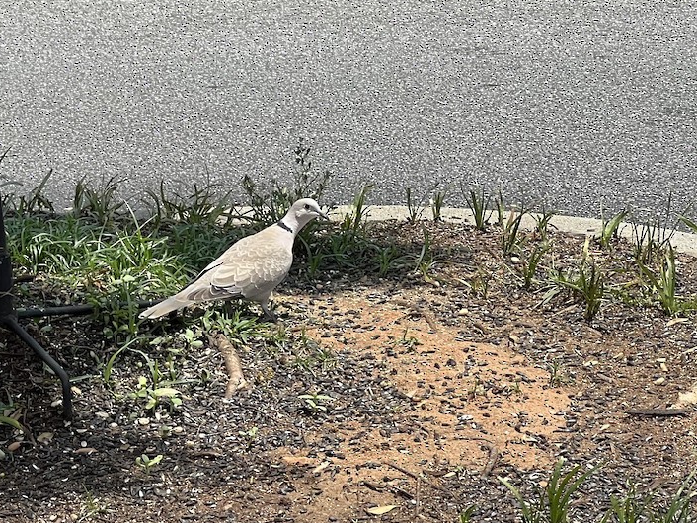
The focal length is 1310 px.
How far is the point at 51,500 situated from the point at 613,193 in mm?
3008

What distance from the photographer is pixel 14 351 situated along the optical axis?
12.2ft

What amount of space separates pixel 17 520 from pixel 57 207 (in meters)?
2.37

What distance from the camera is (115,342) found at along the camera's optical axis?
12.6 ft

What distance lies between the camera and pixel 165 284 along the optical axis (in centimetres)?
411

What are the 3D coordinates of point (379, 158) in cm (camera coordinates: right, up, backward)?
(13, 44, -571)

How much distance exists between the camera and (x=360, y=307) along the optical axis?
4216mm

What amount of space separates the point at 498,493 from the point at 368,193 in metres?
2.30

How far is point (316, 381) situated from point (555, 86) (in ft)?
10.1

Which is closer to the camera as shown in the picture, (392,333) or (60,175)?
(392,333)

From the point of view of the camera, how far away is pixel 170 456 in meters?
3.35

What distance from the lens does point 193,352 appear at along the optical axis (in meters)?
3.82

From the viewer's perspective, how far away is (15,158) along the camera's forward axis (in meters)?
5.66

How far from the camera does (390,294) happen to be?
431 centimetres

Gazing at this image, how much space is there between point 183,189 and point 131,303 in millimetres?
1538

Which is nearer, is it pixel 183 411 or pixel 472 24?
pixel 183 411

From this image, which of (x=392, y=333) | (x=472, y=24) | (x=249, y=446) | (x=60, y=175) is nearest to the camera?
(x=249, y=446)

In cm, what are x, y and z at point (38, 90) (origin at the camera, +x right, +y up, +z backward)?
(-151, 83, -633)

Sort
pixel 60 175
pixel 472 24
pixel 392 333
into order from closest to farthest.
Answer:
pixel 392 333 < pixel 60 175 < pixel 472 24

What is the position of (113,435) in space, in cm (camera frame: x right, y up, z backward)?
(-62, -46, -342)

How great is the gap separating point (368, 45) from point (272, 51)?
0.49 metres

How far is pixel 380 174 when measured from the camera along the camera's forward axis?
5567mm

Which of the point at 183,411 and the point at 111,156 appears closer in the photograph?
the point at 183,411
